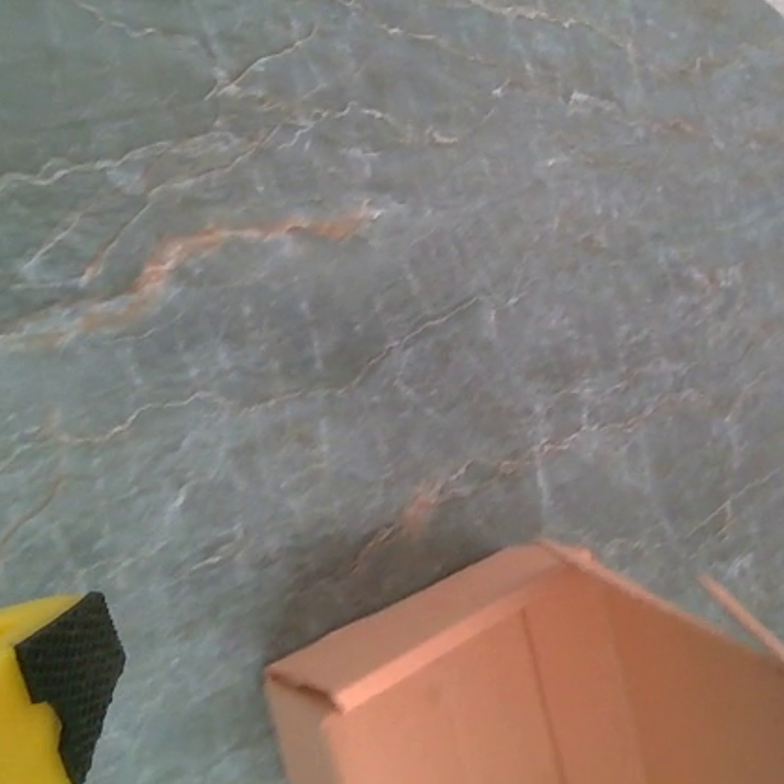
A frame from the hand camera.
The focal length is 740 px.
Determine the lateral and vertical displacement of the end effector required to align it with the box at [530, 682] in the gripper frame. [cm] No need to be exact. Right: 2 cm / down: 14 cm
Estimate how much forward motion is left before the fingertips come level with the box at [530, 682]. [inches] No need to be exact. 5 in
